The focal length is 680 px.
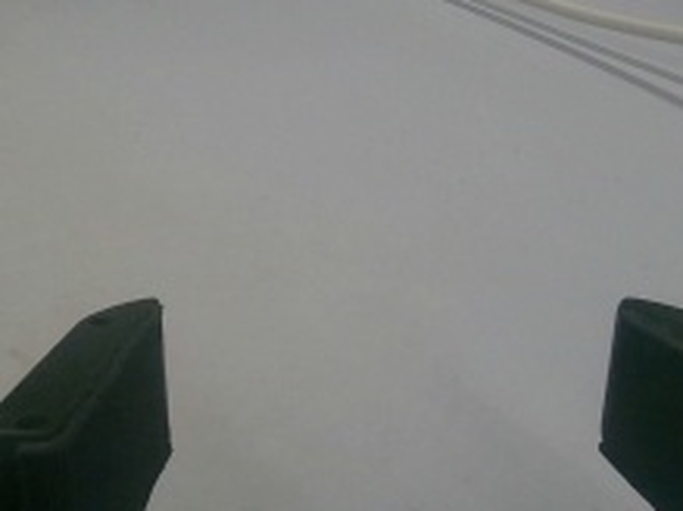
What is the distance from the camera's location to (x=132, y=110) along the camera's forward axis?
0.27 metres

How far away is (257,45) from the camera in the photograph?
12.62 inches

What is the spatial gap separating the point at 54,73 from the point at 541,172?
20.5 centimetres

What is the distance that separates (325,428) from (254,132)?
137 millimetres

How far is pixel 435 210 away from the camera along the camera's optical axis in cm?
23.5

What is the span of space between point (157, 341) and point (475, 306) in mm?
129

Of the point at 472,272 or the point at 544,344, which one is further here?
the point at 472,272

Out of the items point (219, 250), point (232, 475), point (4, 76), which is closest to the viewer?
point (232, 475)

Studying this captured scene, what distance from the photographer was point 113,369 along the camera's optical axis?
0.07 metres

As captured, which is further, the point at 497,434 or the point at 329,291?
the point at 329,291

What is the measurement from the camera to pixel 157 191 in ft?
0.76

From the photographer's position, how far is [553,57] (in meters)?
0.33

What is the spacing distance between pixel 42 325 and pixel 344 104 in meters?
0.15

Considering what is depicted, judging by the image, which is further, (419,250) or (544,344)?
(419,250)

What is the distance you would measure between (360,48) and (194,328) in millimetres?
188

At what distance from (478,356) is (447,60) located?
17.9cm

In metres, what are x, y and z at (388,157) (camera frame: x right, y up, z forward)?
(0.017, 0.036, 0.258)

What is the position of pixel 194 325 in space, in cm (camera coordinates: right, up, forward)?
(-4.1, -2.0, 18.7)

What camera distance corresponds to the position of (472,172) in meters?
0.25

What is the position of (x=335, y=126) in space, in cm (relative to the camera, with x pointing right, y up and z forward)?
(-0.3, 5.1, 27.2)

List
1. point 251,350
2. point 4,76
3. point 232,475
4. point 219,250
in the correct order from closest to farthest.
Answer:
point 232,475 < point 251,350 < point 219,250 < point 4,76

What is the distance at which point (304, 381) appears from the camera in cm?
17.5

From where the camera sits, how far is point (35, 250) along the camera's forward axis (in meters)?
0.20
